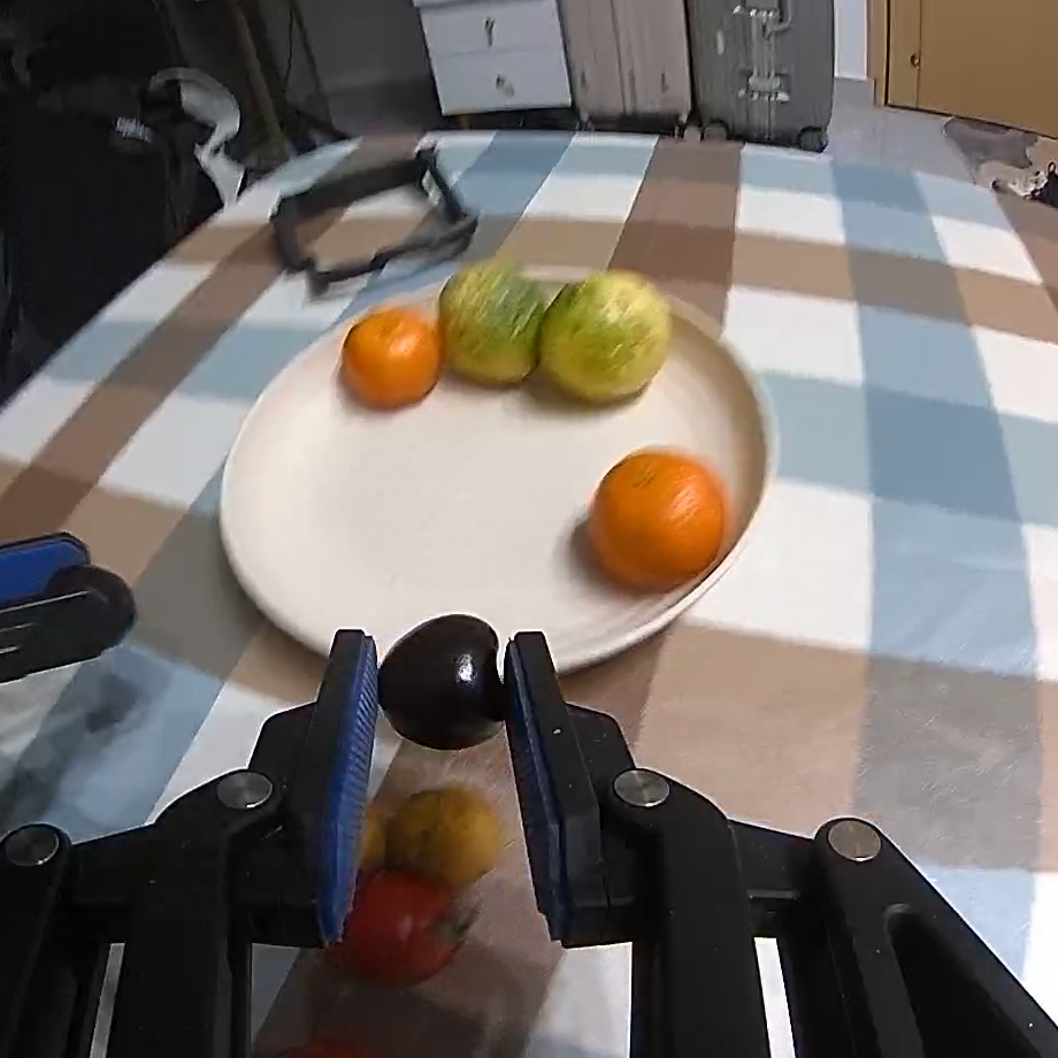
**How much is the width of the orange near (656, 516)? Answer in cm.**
I'd put it at 4.0 centimetres.

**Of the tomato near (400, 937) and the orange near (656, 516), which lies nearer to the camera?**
The tomato is closer.

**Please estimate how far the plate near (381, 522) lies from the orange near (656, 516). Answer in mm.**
About 103 millimetres apart.

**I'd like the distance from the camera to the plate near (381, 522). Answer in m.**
I'd estimate 0.254 metres.

